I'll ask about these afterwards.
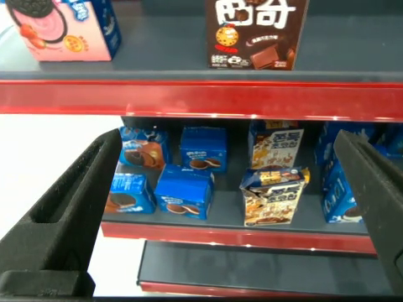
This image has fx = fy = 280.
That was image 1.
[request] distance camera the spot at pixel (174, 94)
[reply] 252 mm
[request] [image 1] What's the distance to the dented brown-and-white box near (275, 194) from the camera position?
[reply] 498 mm
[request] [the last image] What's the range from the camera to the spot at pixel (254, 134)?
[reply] 557 mm
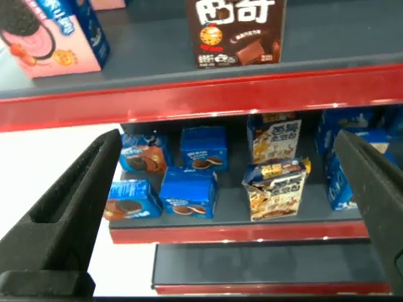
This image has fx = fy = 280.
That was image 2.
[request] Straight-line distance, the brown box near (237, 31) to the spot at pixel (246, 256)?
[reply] 812 mm
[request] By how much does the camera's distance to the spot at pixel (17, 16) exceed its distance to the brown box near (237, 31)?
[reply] 35 mm
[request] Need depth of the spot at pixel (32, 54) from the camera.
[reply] 284 mm
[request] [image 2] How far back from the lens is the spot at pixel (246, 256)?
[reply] 893 mm
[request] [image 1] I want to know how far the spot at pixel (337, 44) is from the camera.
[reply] 285 mm
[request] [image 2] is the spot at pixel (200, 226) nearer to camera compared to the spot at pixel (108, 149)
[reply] no
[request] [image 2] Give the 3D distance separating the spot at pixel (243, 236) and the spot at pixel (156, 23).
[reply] 452 mm
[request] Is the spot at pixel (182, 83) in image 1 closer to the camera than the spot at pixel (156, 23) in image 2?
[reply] yes
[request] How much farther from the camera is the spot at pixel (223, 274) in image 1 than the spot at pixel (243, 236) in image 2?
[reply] 275 mm
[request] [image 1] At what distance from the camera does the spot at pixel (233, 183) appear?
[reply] 640 mm
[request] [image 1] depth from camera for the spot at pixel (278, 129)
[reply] 540 mm
